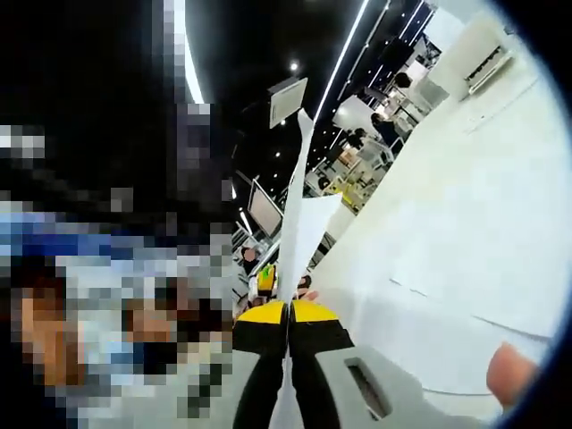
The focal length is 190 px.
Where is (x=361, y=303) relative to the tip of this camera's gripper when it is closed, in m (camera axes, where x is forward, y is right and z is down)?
(0.098, 0.091, 0.064)

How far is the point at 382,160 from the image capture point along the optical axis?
3107 millimetres

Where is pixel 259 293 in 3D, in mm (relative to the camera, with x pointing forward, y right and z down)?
(266, -41, 116)

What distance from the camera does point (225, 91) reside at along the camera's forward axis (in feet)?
7.148

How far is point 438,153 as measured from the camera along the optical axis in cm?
32.8

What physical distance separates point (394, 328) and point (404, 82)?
2.943 metres

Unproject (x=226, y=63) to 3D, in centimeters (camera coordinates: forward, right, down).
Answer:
(176.3, -79.1, -200.9)

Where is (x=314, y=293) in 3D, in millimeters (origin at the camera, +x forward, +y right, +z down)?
(395, 61, 172)

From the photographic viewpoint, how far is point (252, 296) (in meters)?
0.291

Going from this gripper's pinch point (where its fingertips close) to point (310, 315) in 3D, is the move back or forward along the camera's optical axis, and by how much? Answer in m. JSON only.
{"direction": "back", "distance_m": 0.036}

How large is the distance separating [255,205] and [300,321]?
0.851m

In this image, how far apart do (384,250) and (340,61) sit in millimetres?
4854

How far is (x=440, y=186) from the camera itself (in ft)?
0.805

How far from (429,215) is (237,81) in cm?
294.2

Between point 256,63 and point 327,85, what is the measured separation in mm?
2534

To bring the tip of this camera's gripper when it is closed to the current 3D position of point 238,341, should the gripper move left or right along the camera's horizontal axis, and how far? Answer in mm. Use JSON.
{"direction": "left", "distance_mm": 33}

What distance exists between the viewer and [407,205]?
0.325 metres

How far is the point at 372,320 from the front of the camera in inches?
7.01

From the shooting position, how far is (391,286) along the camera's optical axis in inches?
7.85

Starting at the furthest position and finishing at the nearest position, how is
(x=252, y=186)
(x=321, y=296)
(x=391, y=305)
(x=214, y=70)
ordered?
(x=214, y=70) > (x=252, y=186) > (x=321, y=296) > (x=391, y=305)

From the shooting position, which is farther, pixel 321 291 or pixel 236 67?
pixel 236 67

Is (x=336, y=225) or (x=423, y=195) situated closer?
(x=423, y=195)

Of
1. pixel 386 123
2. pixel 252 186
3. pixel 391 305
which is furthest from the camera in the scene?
pixel 386 123

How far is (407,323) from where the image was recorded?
5.13 inches

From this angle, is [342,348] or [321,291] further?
[321,291]

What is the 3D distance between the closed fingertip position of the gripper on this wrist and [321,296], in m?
0.262
